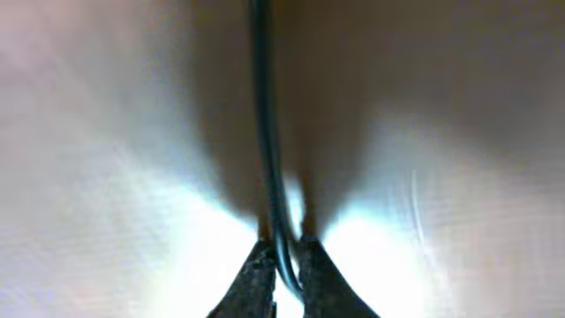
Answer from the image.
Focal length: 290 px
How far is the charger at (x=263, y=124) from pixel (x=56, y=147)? About 2.5in, straight-line.
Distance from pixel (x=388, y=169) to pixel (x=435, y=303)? They're about 2.5in apart.
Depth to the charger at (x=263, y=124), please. The depth is 3.0in.
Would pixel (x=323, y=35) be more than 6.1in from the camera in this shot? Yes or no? no
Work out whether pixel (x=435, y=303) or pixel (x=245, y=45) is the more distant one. Pixel (x=435, y=303) is the farther one.
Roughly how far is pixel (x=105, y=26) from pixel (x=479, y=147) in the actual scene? About 4.1in apart.
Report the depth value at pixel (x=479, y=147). Around 3.1in.
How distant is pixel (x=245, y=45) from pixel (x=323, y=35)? Around 0.7in, point to point.
